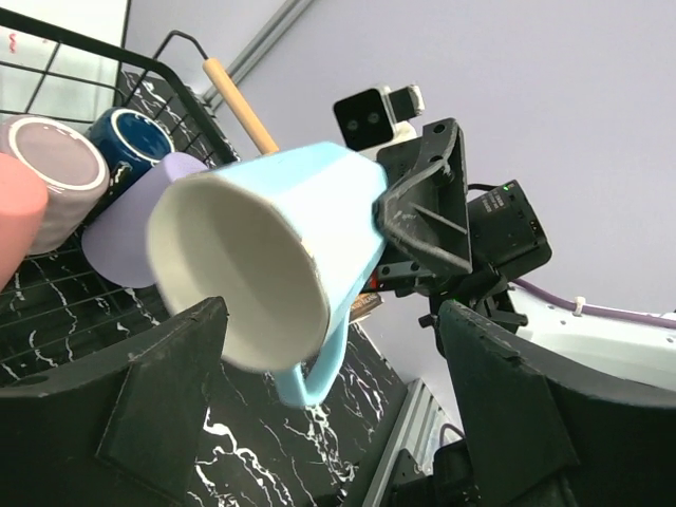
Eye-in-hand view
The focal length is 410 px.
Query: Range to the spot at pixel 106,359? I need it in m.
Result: Looks like 0.087 m.
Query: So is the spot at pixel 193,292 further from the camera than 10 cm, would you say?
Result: yes
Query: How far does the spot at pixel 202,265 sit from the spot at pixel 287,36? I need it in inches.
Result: ~30.1 in
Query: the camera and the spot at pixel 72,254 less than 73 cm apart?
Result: yes
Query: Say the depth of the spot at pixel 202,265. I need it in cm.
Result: It's about 15.9 cm away.
